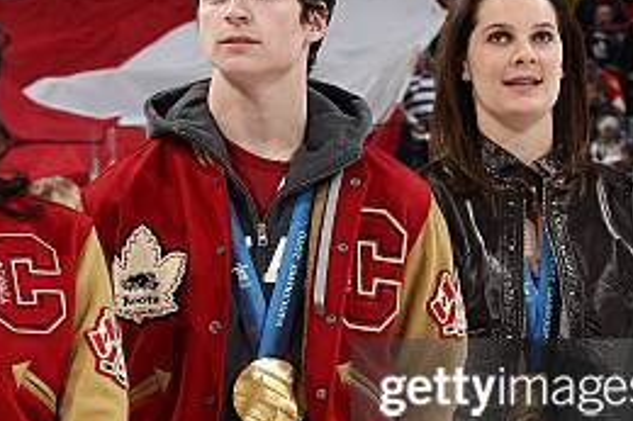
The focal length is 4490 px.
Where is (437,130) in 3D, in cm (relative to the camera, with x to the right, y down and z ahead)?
(18, -12, 683)

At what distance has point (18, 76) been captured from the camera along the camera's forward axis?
105ft

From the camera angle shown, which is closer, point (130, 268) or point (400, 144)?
point (130, 268)

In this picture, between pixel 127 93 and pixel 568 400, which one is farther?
pixel 127 93

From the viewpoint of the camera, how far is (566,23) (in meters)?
6.80

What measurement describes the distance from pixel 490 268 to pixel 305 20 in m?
0.58

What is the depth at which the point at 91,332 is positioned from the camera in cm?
587

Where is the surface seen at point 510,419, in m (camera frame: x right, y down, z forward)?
(0.28, 0.30, 6.47)

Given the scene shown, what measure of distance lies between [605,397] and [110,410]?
97 centimetres

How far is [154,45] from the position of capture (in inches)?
1291

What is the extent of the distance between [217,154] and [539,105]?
72cm

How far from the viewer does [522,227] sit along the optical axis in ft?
21.7

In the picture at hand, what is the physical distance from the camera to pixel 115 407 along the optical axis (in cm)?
583

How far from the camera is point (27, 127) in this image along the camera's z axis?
29851 millimetres

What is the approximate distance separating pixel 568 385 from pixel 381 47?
2472cm

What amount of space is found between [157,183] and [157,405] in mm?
309

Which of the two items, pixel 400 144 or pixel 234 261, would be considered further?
pixel 400 144

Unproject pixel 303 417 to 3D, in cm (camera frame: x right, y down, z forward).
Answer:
(-2, 28, 597)

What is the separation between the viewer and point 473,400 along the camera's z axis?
6431mm

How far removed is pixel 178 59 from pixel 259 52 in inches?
1022

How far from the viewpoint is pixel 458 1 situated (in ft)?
22.5
